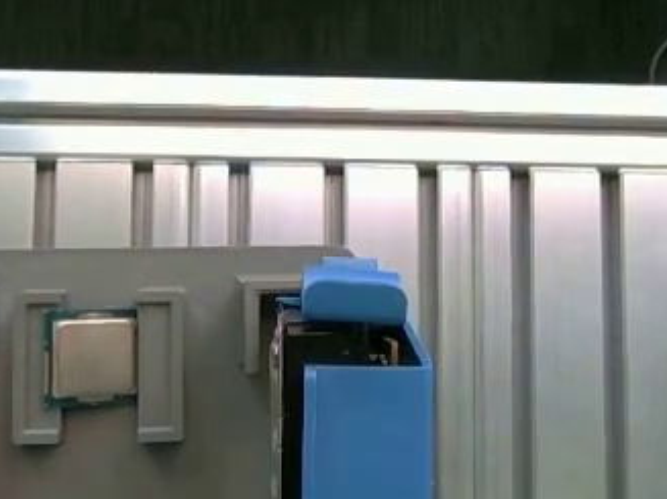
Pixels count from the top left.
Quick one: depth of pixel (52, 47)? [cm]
approx. 110.4cm
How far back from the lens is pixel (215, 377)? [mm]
approx. 319mm
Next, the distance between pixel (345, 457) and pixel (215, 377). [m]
approx. 0.200m
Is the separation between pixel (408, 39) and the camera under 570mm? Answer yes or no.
no
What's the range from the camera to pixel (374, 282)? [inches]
approx. 5.7in
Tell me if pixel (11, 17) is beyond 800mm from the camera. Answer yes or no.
yes
